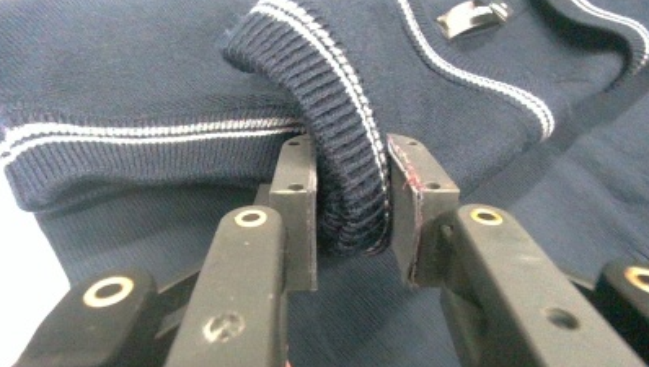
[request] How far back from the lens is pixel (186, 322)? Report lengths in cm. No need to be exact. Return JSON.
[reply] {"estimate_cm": 5}
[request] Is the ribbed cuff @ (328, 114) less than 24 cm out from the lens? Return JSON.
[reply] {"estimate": true}
